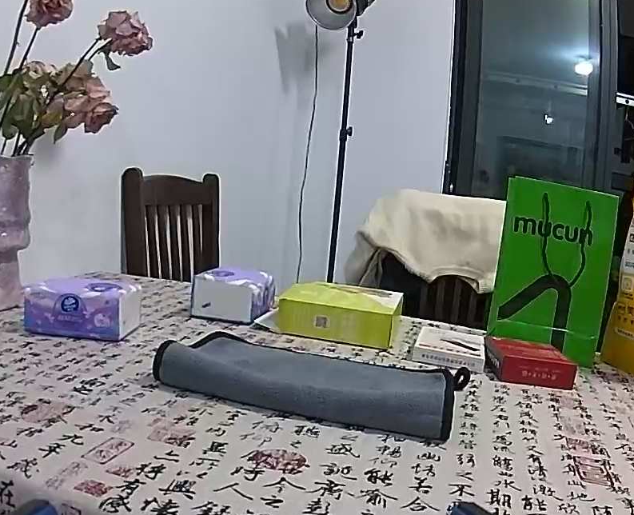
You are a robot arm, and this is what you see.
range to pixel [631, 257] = 32.8 in
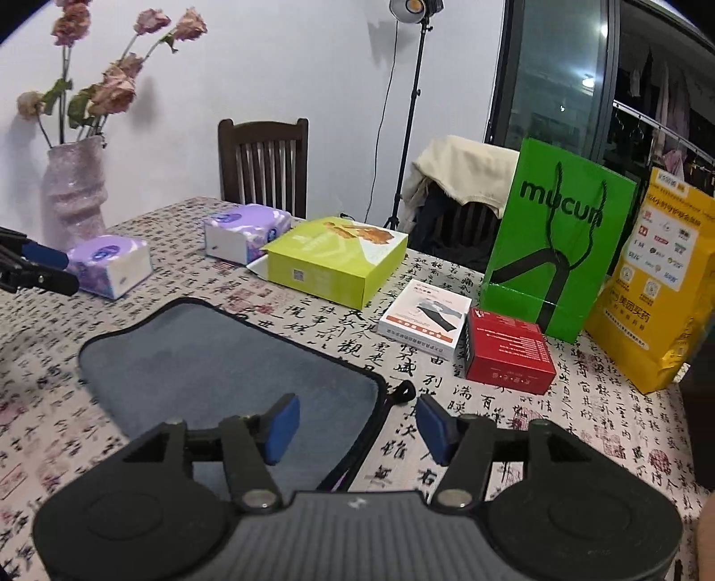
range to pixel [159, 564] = 1.3 in
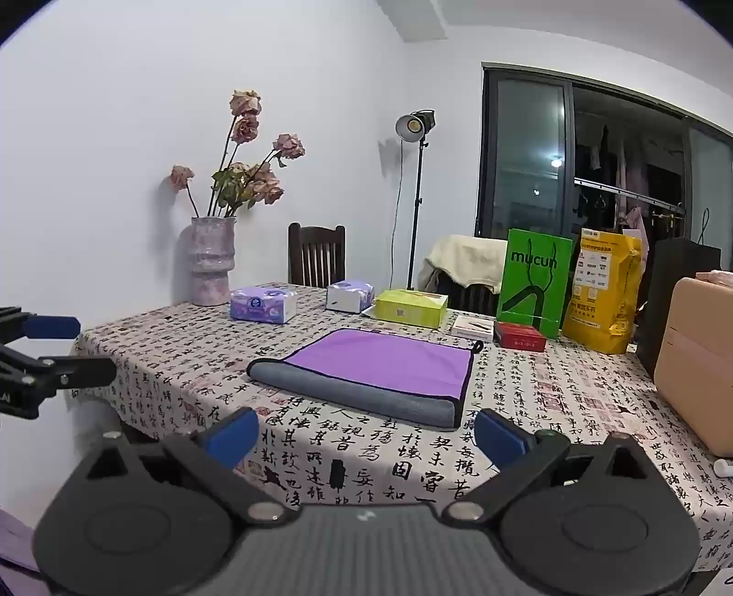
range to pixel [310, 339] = 26.2 in
